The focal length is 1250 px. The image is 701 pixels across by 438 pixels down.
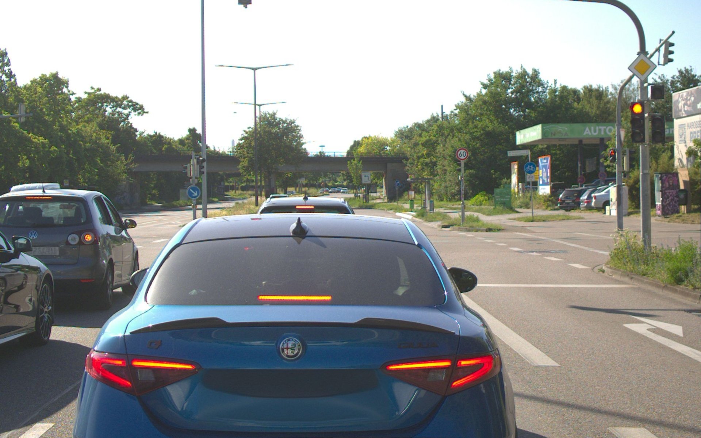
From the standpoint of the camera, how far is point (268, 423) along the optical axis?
4647 mm

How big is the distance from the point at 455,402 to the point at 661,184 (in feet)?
196

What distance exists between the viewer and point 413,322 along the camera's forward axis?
4924mm

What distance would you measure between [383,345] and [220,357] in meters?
0.60

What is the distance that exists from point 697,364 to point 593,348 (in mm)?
1325

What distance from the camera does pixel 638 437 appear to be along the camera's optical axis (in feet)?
26.2

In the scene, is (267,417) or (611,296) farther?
(611,296)

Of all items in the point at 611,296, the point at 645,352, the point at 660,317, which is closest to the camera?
the point at 645,352

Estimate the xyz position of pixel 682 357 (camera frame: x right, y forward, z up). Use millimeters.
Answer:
(3240, 12130, -1377)

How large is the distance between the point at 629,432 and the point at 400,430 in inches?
156

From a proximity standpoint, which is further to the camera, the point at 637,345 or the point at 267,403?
the point at 637,345

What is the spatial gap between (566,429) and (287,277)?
414 centimetres

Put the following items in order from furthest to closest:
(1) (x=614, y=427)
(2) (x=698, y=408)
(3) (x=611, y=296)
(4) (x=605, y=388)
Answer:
(3) (x=611, y=296) → (4) (x=605, y=388) → (2) (x=698, y=408) → (1) (x=614, y=427)

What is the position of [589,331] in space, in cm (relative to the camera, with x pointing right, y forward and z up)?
(278, 1441, -133)

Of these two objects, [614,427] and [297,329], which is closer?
[297,329]

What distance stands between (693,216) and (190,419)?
51.4 m

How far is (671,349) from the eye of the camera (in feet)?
42.0

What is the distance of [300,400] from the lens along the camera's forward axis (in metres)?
4.69

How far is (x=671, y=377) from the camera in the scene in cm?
1077

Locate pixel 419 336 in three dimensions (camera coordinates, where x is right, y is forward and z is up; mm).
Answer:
(262, 4576, -443)

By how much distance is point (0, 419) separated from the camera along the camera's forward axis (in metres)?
8.48

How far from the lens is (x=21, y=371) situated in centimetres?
1074

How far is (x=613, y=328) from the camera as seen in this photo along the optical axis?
1466 cm
